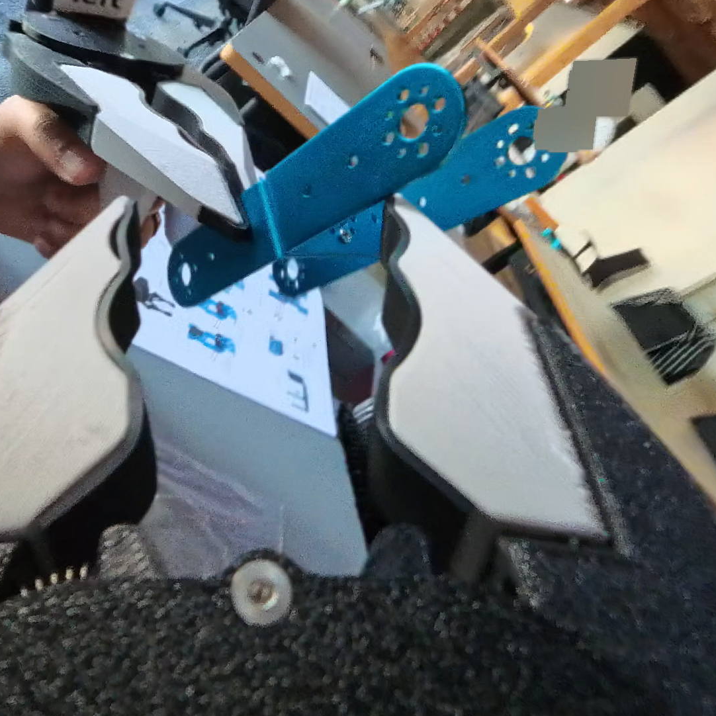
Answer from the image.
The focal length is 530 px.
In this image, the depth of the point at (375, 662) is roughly 2.1 inches.
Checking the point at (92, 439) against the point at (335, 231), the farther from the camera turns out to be the point at (335, 231).
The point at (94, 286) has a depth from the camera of 3.6 inches.
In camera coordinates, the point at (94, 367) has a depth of 3.1 inches.
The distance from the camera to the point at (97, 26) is 8.0 inches.
